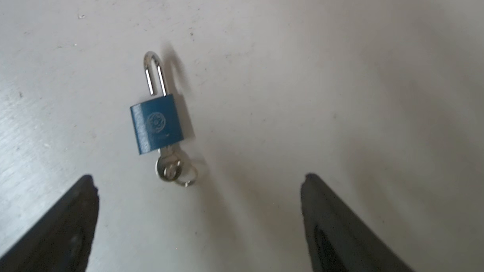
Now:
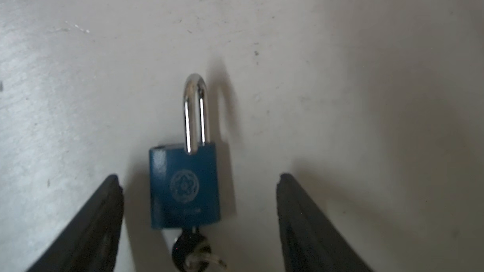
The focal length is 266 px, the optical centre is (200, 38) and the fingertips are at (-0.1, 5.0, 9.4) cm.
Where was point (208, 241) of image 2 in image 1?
[178, 155]
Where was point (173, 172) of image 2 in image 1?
[147, 115]
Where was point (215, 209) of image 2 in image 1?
[178, 132]
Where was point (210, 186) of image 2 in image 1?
[173, 118]
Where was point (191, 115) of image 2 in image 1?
[151, 76]
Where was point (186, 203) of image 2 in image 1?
[159, 132]
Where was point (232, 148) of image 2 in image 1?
[186, 97]
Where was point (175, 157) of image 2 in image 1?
[147, 106]
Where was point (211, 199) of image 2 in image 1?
[175, 126]
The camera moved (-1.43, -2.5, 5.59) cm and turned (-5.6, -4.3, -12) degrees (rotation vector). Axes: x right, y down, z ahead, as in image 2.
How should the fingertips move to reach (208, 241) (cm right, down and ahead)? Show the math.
Same point in image 1: (178, 155)
Lens distortion: small
Corrected for the turn = (178, 155) rotated by (5.6, 4.3, 12) degrees = (178, 120)
Disparity in y = 120 - 241 = -121 px
Pixels from centre = 120 - 38 = 82 px
Depth = (focal length × move down - pixels from centre × move ahead) / disparity = (266 × (-2.5) - 82 × 5.59) / (-121) = (-665 - 458.38) / (-121) = -1123.38 / (-121) = 9.3 cm
Right of the camera ≈ 0.3 cm
Down from the camera ≈ 6.6 cm
From the fingertips = (right, down, depth) - fingertips = (0.3, 6.6, 9.3) - (-0.1, 5.0, 9.4) = (0.4, 1.6, -0.1) cm
Between the fingers? maybe
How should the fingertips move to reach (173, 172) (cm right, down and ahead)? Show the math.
Same point in image 1: (147, 115)
Lens distortion: small
Corrected for the turn = (147, 115) rotated by (5.6, 4.3, 12) degrees = (157, 77)
Disparity in y = 77 - 172 = -95 px
Pixels from centre = 77 - 38 = 39 px
Depth = (focal length × move down - pixels from centre × move ahead) / disparity = (266 × (-2.5) - 39 × 5.59) / (-95) = (-665 - 218.01) / (-95) = -883.01 / (-95) = 9.3 cm
Right of the camera ≈ -1.0 cm
Down from the camera ≈ 4.4 cm
From the fingertips = (right, down, depth) - fingertips = (-1.0, 4.4, 9.3) - (-0.1, 5.0, 9.4) = (-0.9, -0.6, -0.1) cm
Between the fingers? yes
